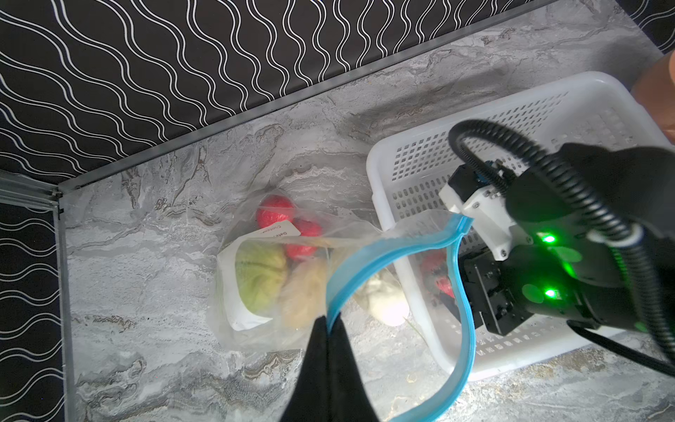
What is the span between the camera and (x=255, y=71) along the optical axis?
0.412 meters

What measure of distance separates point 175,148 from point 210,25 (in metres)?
0.229

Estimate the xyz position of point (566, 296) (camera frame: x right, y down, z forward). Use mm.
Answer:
(179, 71, 179)

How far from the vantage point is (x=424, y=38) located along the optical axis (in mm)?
491

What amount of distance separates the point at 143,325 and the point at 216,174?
24.5 centimetres

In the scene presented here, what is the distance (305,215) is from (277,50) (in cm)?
26.0

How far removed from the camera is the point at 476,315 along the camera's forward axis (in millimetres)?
229

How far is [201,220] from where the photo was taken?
1.314 feet

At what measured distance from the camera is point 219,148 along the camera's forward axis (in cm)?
43.3

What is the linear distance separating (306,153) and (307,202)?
8.4 cm

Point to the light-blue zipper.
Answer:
(386, 254)

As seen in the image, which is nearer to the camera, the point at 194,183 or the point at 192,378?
the point at 192,378

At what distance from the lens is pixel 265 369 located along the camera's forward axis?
1.116 ft

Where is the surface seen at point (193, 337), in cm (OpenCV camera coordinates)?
(-20.8, 19.7, 35.6)

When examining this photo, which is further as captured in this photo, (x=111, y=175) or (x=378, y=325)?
(x=111, y=175)

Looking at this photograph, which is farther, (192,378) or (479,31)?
(479,31)

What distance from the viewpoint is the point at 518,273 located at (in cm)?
21.0

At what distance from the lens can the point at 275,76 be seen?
0.436m
